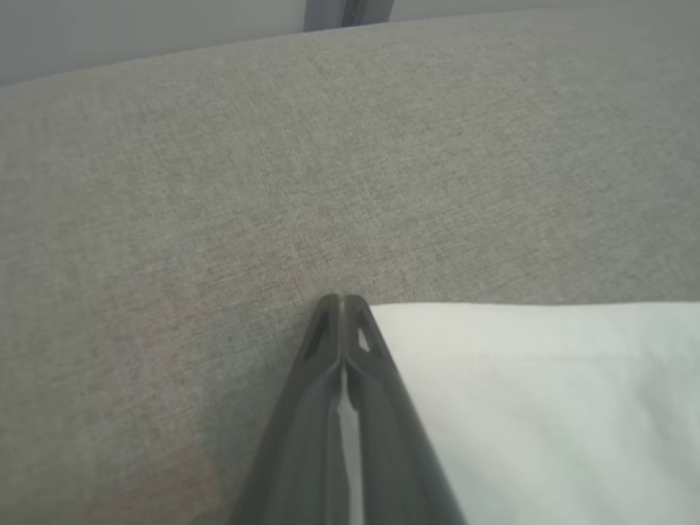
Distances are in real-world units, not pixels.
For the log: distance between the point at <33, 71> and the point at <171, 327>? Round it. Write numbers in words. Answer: Forty-one centimetres.
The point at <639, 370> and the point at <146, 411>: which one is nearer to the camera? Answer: The point at <146, 411>.
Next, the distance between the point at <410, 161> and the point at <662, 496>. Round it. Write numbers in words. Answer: Thirteen centimetres.
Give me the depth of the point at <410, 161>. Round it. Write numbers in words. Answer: Thirteen centimetres.
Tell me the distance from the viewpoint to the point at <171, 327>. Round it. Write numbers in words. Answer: Nine centimetres.
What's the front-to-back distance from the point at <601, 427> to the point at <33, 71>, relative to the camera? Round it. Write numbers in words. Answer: Twenty-three centimetres.
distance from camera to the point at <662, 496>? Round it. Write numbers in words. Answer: Ten centimetres.
